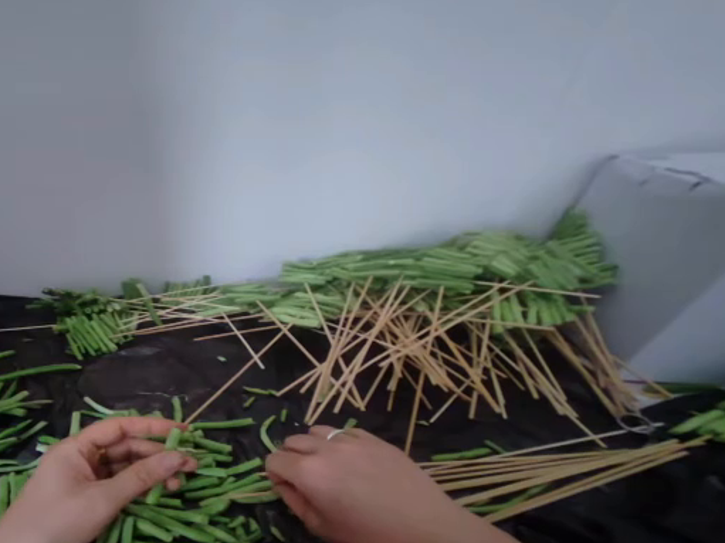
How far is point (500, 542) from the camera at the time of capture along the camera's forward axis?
0.209 m

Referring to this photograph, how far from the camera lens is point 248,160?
0.635 m

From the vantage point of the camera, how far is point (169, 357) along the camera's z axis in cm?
45.4

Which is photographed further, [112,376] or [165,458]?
[112,376]

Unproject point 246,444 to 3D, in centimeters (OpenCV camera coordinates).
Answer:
(-8.7, 18.8, 34.1)

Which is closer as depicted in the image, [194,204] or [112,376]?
[112,376]

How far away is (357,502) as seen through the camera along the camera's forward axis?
210 millimetres

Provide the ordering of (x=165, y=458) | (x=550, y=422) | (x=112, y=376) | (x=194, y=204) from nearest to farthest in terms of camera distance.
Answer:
(x=165, y=458), (x=112, y=376), (x=550, y=422), (x=194, y=204)

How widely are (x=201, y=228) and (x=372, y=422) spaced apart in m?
0.407

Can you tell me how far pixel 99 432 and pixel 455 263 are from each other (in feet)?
1.358

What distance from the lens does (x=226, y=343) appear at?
0.499 m

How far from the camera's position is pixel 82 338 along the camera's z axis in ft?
1.461

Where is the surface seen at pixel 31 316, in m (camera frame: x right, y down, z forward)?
(-0.425, 0.056, 0.494)

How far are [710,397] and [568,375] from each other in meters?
0.100

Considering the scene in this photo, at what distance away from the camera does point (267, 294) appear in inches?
22.17

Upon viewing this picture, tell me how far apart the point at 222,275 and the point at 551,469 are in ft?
1.529

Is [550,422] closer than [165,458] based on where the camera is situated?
No

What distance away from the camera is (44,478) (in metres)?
0.170

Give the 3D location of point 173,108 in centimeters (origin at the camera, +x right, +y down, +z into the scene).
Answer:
(-23.5, -26.8, 59.9)

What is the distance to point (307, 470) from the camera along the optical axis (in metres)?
0.224

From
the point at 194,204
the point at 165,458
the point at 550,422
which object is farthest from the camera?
the point at 194,204

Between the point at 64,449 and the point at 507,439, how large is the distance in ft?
1.204

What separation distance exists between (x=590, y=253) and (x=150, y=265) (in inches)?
19.79
